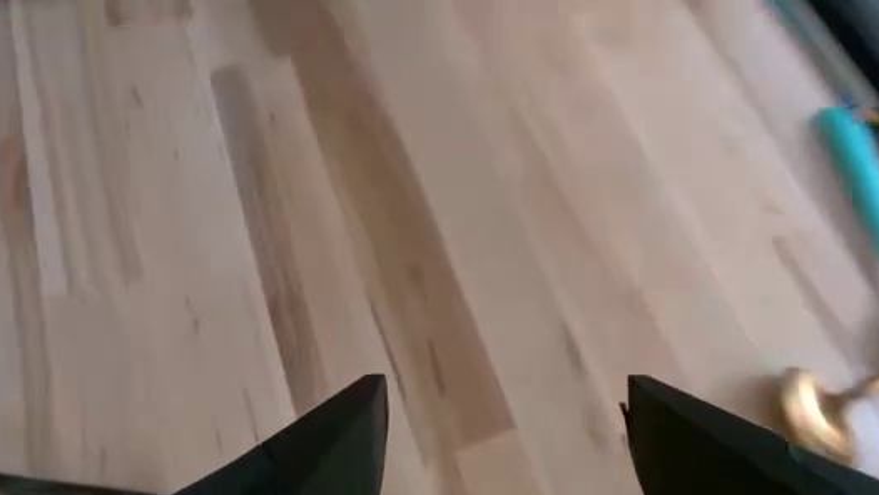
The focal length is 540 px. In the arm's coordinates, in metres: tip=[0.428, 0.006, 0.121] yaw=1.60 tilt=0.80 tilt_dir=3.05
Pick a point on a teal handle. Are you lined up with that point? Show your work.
Teal handle: pixel (846, 134)
Going straight down, the gripper lands at: (450, 474)
Error right in the image ~ 0.236 m
Error up in the image ~ 0.196 m
Image right, in the arm's axes = (cos(yaw), sin(yaw)) = (cos(1.60), sin(1.60)) = (-0.029, 1.000)
Image up, in the arm's axes = (-sin(yaw), cos(yaw)) = (-1.000, -0.029)
Move = error right * image right + error up * image up = 0.236 * (-0.029, 1.000) + 0.196 * (-1.000, -0.029) = (-0.203, 0.230) m
Goal = tip + move = (0.428, 0.006) + (-0.203, 0.230) = (0.225, 0.236) m
Length of the move = sqrt((-0.203)**2 + 0.230**2) = 0.307 m
Lined up (within 0.02 m)? 0.307 >= 0.02, so no
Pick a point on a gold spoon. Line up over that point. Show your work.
Gold spoon: pixel (812, 407)
Going straight down, the gripper lands at: (450, 474)
Error right in the image ~ 0.165 m
Error up in the image ~ 0.029 m
Image right, in the arm's axes = (cos(yaw), sin(yaw)) = (cos(1.60), sin(1.60)) = (-0.029, 1.000)
Image up, in the arm's axes = (-sin(yaw), cos(yaw)) = (-1.000, -0.029)
Move = error right * image right + error up * image up = 0.165 * (-0.029, 1.000) + 0.029 * (-1.000, -0.029) = (-0.034, 0.164) m
Goal = tip + move = (0.428, 0.006) + (-0.034, 0.164) = (0.394, 0.170) m
Length of the move = sqrt((-0.034)**2 + 0.164**2) = 0.167 m
Already lined up (within 0.02 m)? 0.167 >= 0.02, so no
